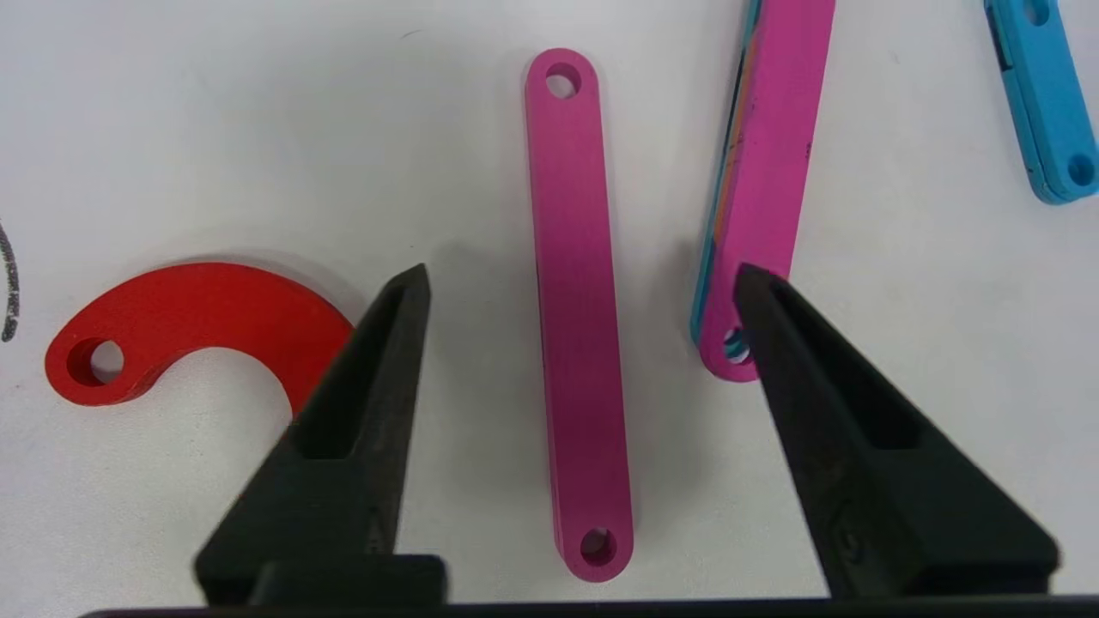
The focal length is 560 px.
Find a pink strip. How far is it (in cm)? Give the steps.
Pixel: (589, 470)
Opposite edges: (557, 49), (597, 581)
Apparent size = sqrt((597 - 557)^2 + (581 - 49)^2) = 534 px
True size ≈ 12.8 cm
Depth = focal length * true size / apparent size = 560 * 12.8 / 534 = 13.4 cm
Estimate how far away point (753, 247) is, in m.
0.137
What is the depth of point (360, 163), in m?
0.131
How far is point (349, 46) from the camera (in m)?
0.133
